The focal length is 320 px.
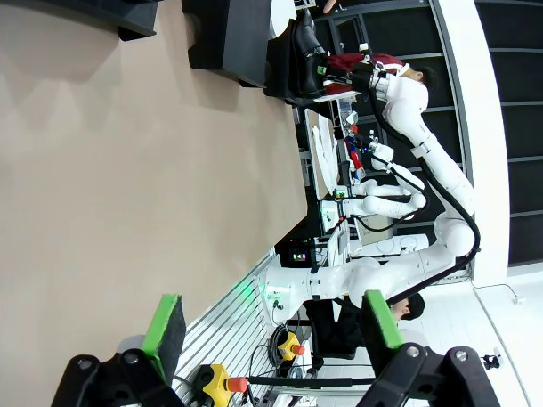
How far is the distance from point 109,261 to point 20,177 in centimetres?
13.7

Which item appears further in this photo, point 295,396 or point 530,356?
point 530,356

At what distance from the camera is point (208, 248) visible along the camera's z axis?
52.9 cm

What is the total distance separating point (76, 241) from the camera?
0.281 metres

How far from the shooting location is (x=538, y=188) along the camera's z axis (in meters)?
3.701

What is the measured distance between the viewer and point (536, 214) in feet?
12.456

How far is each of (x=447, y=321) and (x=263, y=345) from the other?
3.735 m

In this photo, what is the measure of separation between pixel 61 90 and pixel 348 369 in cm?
359.6

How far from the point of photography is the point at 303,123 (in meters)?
1.996

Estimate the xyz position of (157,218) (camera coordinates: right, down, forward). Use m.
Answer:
(-0.152, 0.020, 0.411)

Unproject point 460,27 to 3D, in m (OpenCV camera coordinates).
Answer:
(2.813, -2.656, 3.727)

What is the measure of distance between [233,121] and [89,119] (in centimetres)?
39.5

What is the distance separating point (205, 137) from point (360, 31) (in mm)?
5200

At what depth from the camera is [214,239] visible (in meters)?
0.549

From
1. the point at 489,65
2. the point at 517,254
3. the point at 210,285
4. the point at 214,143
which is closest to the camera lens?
the point at 210,285

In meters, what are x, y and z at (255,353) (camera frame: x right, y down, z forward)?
(-0.050, 0.473, 0.948)

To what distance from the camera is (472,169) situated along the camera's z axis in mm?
4107

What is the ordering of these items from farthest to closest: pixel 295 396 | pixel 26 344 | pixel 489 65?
1. pixel 489 65
2. pixel 295 396
3. pixel 26 344

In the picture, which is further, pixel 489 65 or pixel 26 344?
pixel 489 65

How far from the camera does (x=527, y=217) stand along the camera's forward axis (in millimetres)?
3873

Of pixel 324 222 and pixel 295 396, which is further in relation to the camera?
pixel 324 222

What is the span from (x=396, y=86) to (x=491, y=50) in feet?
14.479

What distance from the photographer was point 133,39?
0.382m
